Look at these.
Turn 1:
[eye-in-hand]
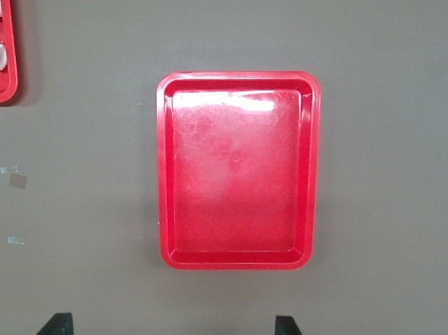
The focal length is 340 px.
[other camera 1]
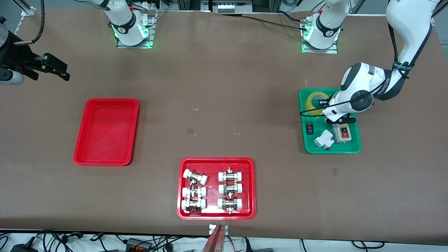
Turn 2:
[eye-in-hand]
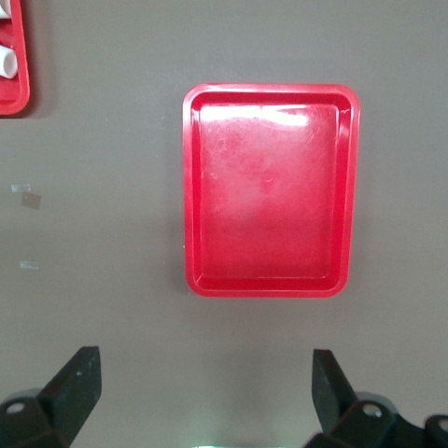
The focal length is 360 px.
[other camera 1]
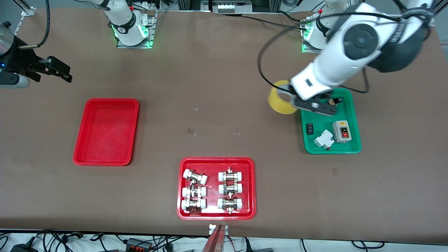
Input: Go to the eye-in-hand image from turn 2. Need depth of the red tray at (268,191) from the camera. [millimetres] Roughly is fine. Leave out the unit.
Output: 585
